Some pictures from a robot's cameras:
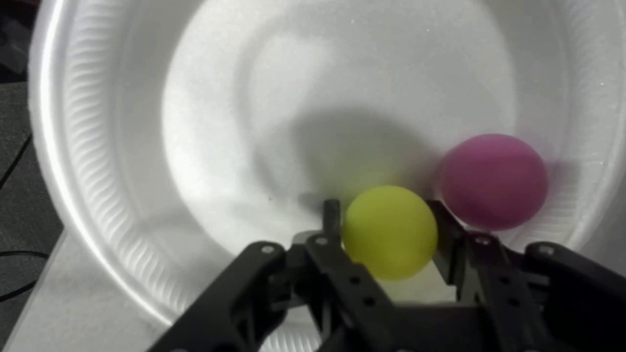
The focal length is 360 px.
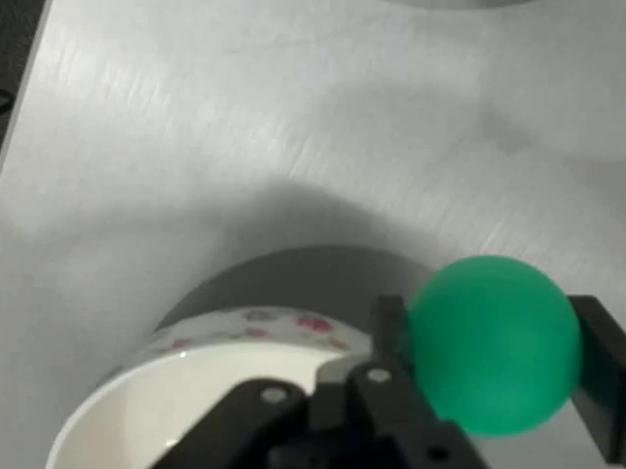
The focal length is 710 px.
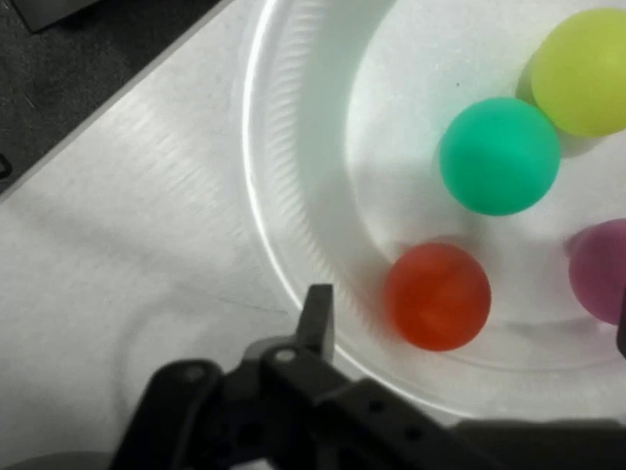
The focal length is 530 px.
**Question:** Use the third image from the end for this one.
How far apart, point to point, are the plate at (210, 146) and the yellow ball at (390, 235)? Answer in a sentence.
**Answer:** As the crow flies, the plate at (210, 146) to the yellow ball at (390, 235) is 85 millimeters.

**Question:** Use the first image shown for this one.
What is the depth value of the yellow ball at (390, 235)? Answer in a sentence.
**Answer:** Measured from the camera, the yellow ball at (390, 235) is 146 millimeters away.

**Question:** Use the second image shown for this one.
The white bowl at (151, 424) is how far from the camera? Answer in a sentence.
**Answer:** From the look of it, the white bowl at (151, 424) is 342 millimeters from the camera.

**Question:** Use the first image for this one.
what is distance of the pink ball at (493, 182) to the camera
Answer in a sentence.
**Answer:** The distance from the camera to the pink ball at (493, 182) is 148 millimeters.

